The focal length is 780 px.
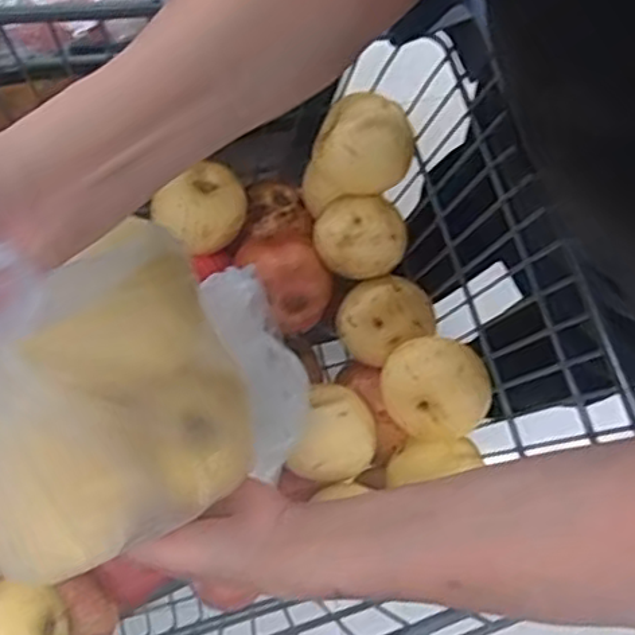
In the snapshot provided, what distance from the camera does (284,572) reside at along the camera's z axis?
1.452ft

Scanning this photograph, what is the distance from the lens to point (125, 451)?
1.220 feet

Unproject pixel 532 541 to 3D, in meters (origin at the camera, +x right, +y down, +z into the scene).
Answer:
(0.097, 0.104, 0.387)

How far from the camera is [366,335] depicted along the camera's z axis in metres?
0.67

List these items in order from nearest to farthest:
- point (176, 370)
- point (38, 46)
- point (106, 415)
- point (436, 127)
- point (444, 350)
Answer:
point (106, 415), point (176, 370), point (38, 46), point (444, 350), point (436, 127)

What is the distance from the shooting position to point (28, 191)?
286 mm

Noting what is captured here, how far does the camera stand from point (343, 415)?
0.64 metres

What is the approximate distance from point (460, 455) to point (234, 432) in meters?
0.25

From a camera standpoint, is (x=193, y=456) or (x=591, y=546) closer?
(x=591, y=546)

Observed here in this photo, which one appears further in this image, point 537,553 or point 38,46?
point 38,46

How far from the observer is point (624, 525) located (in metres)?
0.37

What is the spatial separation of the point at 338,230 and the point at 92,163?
1.210 ft

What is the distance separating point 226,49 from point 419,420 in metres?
0.37

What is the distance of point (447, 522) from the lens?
0.41 metres

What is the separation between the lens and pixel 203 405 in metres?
0.44

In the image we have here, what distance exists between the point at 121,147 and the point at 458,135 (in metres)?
0.71

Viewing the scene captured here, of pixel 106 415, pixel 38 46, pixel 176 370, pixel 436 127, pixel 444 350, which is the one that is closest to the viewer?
pixel 106 415

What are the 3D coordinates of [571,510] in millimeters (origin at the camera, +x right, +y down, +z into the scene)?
(113, 88, 381)

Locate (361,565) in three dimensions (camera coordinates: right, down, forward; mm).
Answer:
(21, 133, 432)

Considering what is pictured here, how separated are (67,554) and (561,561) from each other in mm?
230

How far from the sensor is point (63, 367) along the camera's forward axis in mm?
331

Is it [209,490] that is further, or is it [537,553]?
[209,490]

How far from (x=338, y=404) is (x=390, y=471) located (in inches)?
2.95
